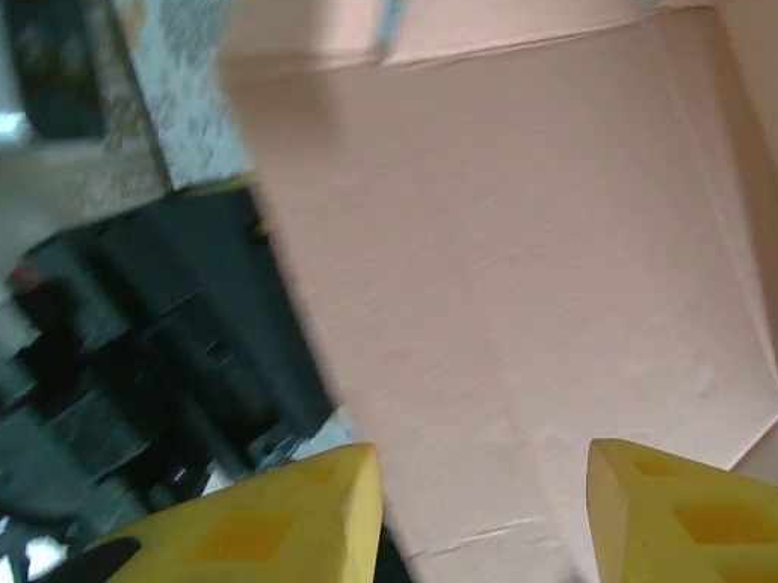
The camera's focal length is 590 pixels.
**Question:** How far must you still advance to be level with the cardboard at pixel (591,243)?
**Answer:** ~71 millimetres

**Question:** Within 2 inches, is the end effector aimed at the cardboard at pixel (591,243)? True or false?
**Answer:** true

